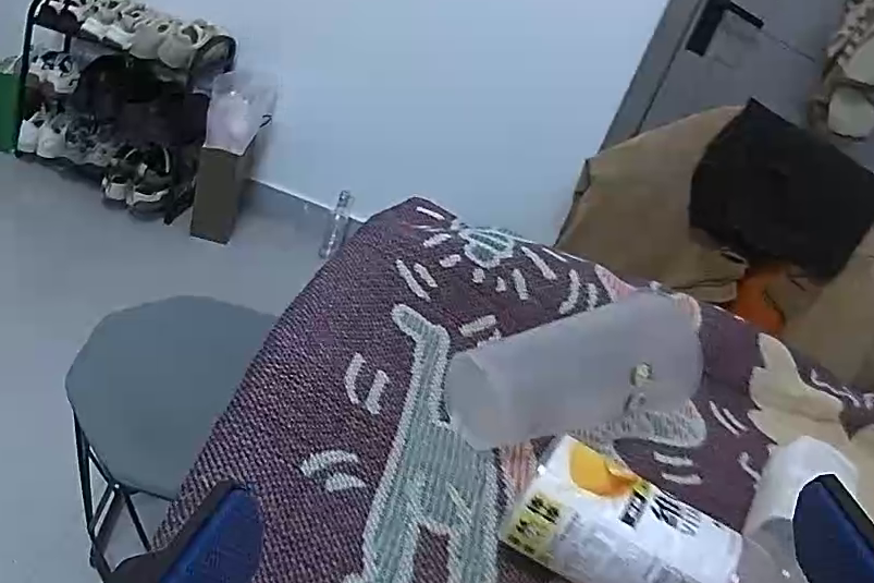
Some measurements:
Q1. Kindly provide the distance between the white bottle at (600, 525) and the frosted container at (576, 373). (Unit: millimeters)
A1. About 111 mm, straight-line.

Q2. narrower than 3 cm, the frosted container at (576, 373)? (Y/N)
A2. N

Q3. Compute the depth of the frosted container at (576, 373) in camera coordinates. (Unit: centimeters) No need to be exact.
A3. 38 cm or so.

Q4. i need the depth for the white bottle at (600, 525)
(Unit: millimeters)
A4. Somewhere near 288 mm.

